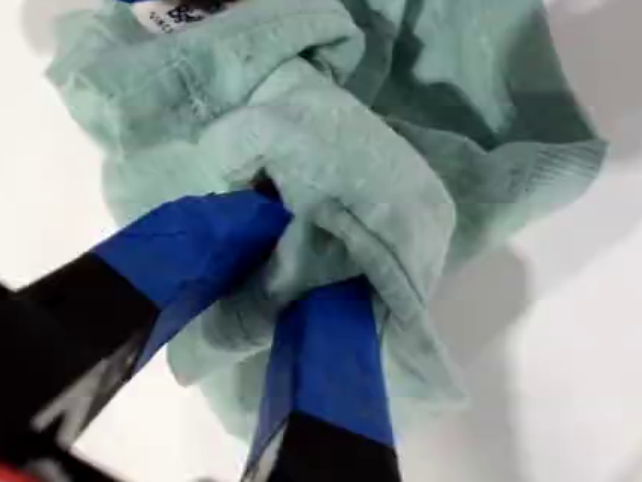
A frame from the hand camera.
### What distance is the point at (601, 125) from the camera at? [centimeters] Digits only.
22.6

### How far are the point at (526, 273) and the point at (530, 419) from each other? [centimeters] Digits only.
4.8

### Work out how far the point at (199, 423) is from the camera's viewpoint. [centimeters] Digits only.
29.2

### the point at (532, 55) vs the point at (44, 135), which is further away
point at (44, 135)

### distance the point at (601, 125) and the point at (44, 135)
[centimeters] Digits only.
21.4

### Tell me how far into the scene the point at (471, 452) sits, measured from the camera. [centimeters] Digits only.
25.1

### How far off is the point at (526, 273) from whoever took this picture? [centimeters] Digits only.
23.8

### distance from camera to the point at (530, 419)? [centimeters] Digits only.
24.3

